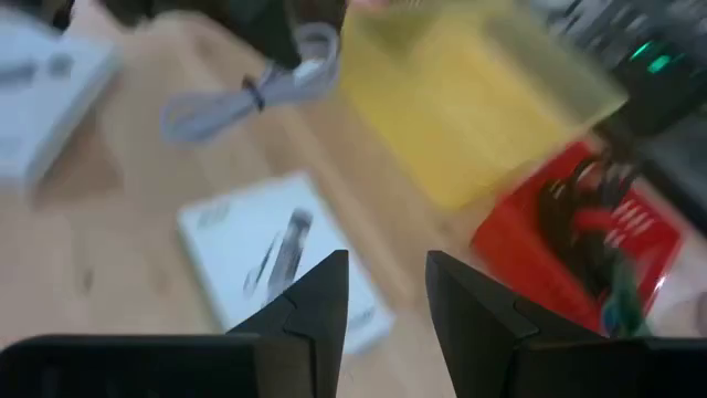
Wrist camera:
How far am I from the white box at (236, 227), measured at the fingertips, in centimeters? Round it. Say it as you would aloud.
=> thirteen centimetres
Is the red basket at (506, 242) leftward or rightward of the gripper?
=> right
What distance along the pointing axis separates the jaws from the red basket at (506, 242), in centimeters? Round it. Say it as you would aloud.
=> twelve centimetres
